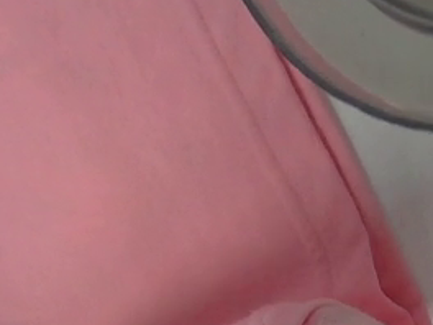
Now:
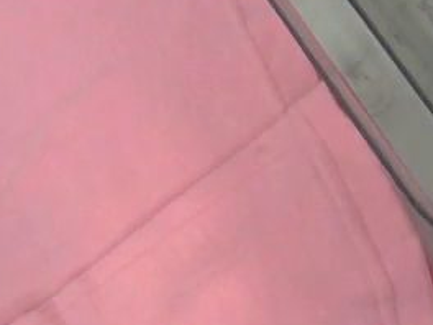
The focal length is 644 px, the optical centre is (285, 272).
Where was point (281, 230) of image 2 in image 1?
[144, 56]
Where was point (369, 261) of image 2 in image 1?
[249, 97]
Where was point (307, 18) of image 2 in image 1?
out of view
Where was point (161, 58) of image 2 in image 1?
out of view
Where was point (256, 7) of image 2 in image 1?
out of view
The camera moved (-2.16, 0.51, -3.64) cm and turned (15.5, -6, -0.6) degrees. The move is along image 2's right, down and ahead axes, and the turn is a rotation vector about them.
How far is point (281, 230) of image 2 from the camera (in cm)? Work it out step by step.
Match in image 1: (144, 56)
Lens distortion: small
Without the rotation = (144, 56) rotated by (-15.5, 6, 0.6) degrees = (220, 239)
Parallax in x = 220 − 281 = -61 px
Pixels from centre = 220 − 285 = -65 px
Depth = (focal length × move right − pixels from centre × move ahead) / parallax = (644 × (-2.16) − (-65) × (-3.64)) / (-61) = (-1391.04 − 236.6) / (-61) = -1627.64 / (-61) = 26.7 cm
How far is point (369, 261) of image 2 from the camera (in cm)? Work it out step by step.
Match in image 1: (249, 97)
Lens distortion: small
Without the rotation = (249, 97) rotated by (-15.5, 6, 0.6) degrees = (318, 276)
Parallax in x = 318 − 369 = -51 px
Pixels from centre = 318 − 285 = 33 px
Depth = (focal length × move right − pixels from centre × move ahead) / parallax = (644 × (-2.16) − 33 × (-3.64)) / (-51) = (-1391.04 − (-120.12)) / (-51) = -1270.92 / (-51) = 24.9 cm
